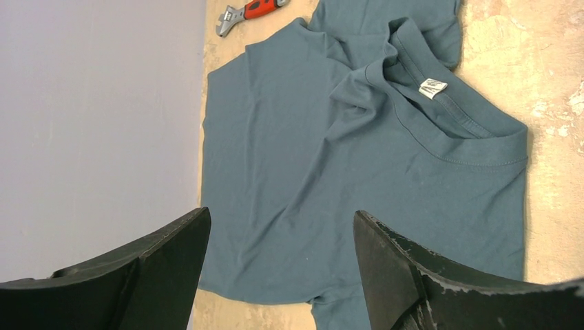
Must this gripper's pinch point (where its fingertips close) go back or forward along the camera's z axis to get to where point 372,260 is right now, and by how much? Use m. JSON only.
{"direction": "back", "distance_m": 0.038}

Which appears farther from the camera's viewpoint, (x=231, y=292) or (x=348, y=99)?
(x=231, y=292)

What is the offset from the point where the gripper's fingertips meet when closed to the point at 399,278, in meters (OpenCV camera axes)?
(0.037, 0.007, -0.065)

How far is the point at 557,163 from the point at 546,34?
11.3 centimetres

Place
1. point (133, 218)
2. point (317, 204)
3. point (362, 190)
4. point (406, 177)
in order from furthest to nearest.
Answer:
point (133, 218), point (317, 204), point (362, 190), point (406, 177)

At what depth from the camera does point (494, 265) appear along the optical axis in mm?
263

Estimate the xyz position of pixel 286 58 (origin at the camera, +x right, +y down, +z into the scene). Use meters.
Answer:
(-0.016, -0.184, 0.505)

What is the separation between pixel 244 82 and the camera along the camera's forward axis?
0.587m

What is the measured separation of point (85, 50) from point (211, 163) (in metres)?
0.329

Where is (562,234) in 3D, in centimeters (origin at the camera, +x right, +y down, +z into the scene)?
(21.5, 5.5, 23.7)

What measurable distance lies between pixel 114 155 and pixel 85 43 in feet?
0.744

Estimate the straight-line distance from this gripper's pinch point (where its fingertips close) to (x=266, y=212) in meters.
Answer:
0.360

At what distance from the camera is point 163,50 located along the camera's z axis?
69.2 centimetres

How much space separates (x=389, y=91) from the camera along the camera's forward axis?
0.320 m

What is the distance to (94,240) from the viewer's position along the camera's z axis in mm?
567

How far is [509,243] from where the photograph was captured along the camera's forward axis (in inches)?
10.06

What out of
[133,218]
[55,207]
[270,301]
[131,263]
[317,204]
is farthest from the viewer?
[133,218]

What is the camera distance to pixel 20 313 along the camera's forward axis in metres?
0.047

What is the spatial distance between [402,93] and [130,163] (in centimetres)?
56.0

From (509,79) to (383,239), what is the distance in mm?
263

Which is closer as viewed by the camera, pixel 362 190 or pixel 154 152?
pixel 362 190

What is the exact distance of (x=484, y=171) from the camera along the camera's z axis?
10.81 inches

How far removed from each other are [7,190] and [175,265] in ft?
1.915

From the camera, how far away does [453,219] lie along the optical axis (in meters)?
0.292

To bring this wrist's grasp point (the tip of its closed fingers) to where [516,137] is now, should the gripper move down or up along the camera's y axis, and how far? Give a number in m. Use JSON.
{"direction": "up", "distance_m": 0.048}

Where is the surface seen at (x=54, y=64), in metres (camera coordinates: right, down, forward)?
(-0.449, -0.188, 0.546)
